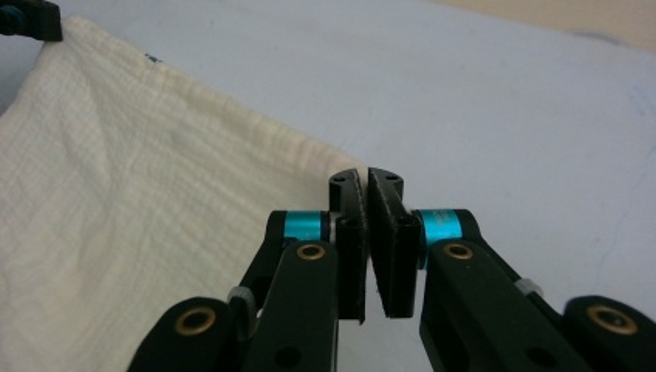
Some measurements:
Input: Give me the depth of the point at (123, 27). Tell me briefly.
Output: Relative to the camera, the point at (123, 27) sits at a depth of 328 mm.
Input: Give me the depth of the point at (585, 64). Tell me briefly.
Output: Relative to the camera, the point at (585, 64) sits at a depth of 192 mm.
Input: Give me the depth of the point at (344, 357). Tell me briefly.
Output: Relative to the camera, the point at (344, 357) sits at a depth of 140 mm.
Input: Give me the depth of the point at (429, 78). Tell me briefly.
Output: Relative to the camera, the point at (429, 78) sits at a depth of 211 mm.
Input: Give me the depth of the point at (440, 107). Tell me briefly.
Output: Relative to the camera, the point at (440, 107) sits at a depth of 197 mm.
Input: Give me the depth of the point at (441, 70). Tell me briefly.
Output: Relative to the camera, the point at (441, 70) sits at a depth of 212 mm.
